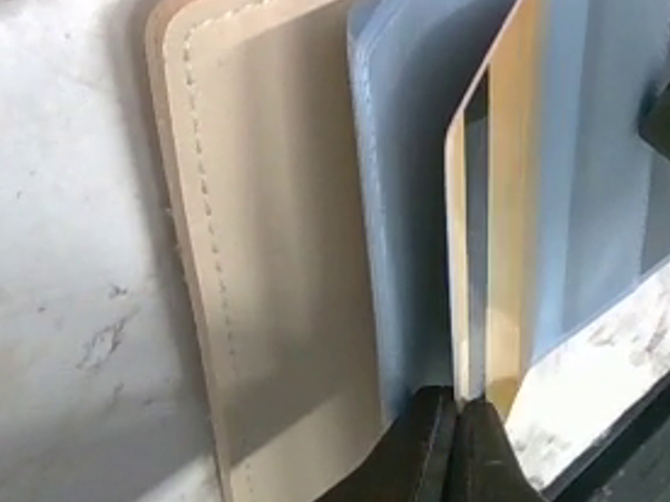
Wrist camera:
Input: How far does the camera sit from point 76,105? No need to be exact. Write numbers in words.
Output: Eleven centimetres
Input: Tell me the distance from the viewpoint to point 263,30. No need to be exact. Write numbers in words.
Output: Twelve centimetres
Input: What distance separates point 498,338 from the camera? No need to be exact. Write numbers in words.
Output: Seventeen centimetres
